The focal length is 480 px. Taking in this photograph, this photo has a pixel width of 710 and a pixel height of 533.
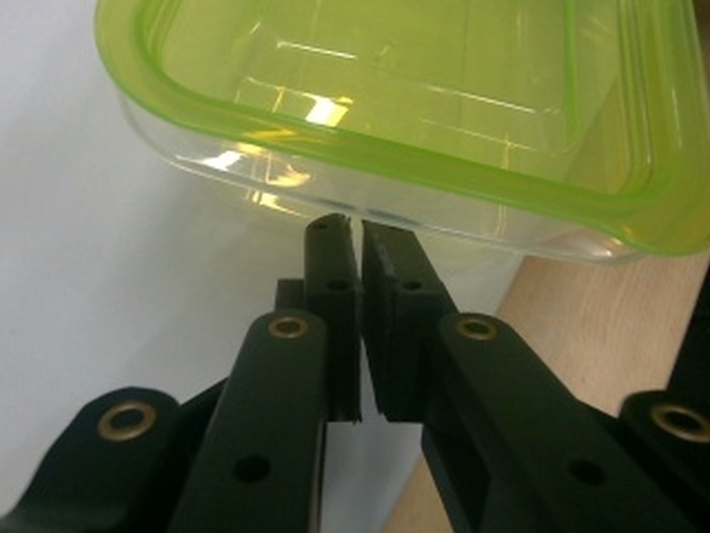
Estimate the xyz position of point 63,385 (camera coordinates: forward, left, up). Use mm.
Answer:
(104, 66, -27)

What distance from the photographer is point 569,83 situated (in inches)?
7.36

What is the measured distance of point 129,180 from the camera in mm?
127

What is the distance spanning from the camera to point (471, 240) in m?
0.140

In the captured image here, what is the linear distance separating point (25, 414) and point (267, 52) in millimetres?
131

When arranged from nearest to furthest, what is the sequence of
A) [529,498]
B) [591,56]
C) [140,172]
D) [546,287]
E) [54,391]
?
[529,498]
[54,391]
[140,172]
[546,287]
[591,56]

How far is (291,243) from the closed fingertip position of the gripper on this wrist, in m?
0.024

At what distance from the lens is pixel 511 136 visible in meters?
0.174

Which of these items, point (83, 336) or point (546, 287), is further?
point (546, 287)

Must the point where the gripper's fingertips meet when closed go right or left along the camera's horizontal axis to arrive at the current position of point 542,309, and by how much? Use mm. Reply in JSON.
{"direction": "right", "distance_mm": 53}

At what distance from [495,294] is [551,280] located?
0.071 feet

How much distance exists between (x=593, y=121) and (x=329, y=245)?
13.0cm

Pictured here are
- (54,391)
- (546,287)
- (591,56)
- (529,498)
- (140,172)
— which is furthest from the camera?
(591,56)

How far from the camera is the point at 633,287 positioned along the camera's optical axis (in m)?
0.158

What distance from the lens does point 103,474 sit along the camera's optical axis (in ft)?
0.165

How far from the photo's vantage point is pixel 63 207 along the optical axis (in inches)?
4.67

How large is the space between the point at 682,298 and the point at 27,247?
0.633 feet

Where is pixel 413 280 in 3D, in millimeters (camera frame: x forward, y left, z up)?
(86, -10, -3)

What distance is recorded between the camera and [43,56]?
0.437 feet

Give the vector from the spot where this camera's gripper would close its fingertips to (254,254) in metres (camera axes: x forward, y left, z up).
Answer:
(0.007, 0.027, 0.005)

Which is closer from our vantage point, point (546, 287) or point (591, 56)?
point (546, 287)

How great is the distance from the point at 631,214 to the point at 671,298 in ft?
0.234

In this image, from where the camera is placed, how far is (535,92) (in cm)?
18.3

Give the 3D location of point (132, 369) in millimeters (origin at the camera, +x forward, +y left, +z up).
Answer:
(108, 52, -24)

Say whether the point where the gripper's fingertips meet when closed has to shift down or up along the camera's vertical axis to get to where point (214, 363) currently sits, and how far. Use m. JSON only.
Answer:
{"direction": "down", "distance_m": 0.021}

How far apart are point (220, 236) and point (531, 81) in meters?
0.134

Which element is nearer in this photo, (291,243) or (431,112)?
(291,243)
